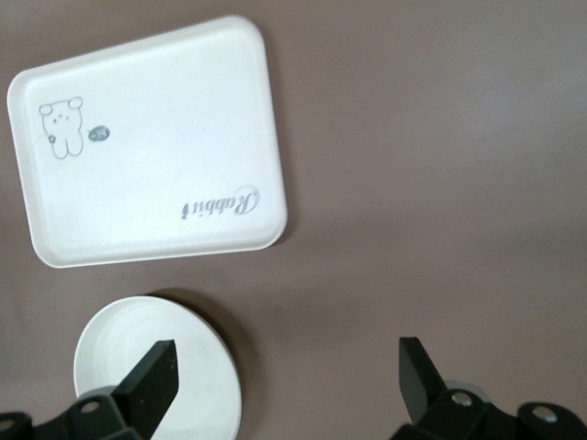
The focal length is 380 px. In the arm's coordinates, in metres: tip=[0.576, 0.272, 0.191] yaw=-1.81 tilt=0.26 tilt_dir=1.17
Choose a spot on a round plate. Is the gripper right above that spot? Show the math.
Round plate: at (121, 332)
Where the gripper would land: (352, 257)
Error right in the picture: about -0.254 m
Error up in the picture: about -0.092 m
Picture right, in the arm's axes = (cos(yaw), sin(yaw)) = (cos(-1.81), sin(-1.81)) = (-0.237, -0.972)
Picture up, in the arm's axes = (-sin(yaw), cos(yaw)) = (0.972, -0.237)
Move = error right * picture right + error up * picture up = -0.254 * (-0.237, -0.972) + (-0.092) * (0.972, -0.237) = (-0.029, 0.269) m
Goal = tip + move = (0.576, 0.272) + (-0.029, 0.269) = (0.547, 0.541) m
Distance to move = sqrt((-0.029)^2 + 0.269^2) = 0.271 m
Lined up (within 0.02 m)? 0.271 >= 0.02, so no
